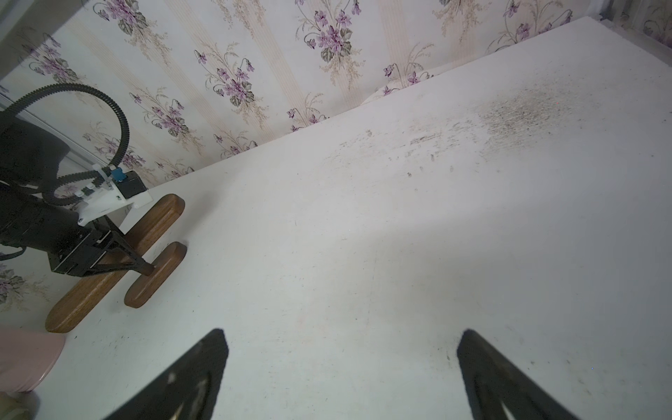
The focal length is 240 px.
[INFO] distant one of pixel (107,47), pixel (431,367): Pixel (107,47).
[INFO] distant one of pixel (284,361), pixel (256,308): Pixel (256,308).
[INFO] distant one of pixel (377,257), pixel (481,282): Pixel (377,257).
